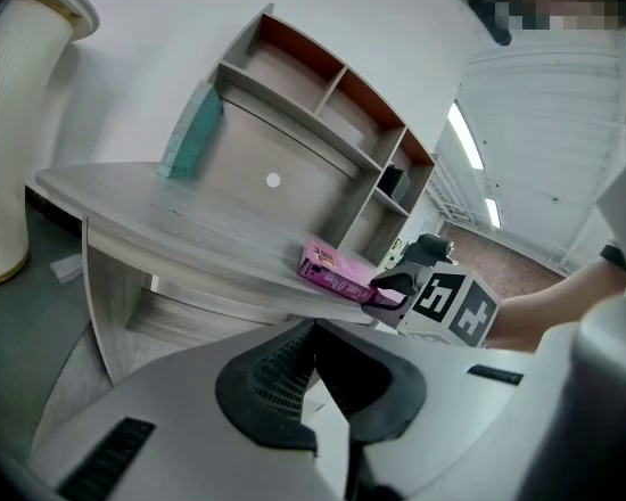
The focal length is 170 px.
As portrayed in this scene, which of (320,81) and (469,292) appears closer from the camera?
(469,292)

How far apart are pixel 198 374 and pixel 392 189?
2.323 ft

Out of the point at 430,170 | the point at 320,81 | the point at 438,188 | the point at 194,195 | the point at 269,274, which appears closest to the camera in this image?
the point at 269,274

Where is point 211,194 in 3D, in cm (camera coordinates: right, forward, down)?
(-27.9, 41.6, -15.1)

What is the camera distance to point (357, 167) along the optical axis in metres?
0.65

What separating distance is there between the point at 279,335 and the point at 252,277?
0.14 m

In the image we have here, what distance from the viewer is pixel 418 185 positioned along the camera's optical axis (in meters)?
0.69

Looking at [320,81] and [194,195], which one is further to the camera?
[320,81]

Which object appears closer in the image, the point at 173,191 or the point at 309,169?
the point at 173,191

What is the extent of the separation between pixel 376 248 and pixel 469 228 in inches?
233.55

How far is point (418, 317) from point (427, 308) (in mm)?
13

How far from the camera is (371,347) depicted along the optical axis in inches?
2.85

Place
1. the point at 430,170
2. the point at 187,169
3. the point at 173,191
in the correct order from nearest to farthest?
the point at 173,191, the point at 187,169, the point at 430,170

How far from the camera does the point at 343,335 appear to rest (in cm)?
8.6

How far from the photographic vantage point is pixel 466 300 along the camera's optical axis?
0.12m

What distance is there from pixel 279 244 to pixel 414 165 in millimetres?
790

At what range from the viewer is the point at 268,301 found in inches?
9.57

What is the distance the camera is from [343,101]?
0.52 meters

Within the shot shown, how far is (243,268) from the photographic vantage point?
8.32 inches

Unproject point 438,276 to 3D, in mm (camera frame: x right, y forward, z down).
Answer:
(135, 161, 29)

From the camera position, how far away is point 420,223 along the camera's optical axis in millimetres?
4857

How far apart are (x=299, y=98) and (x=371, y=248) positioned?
0.71 metres

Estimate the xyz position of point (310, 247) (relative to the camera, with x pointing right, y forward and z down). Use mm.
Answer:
(-6, 332, -5)
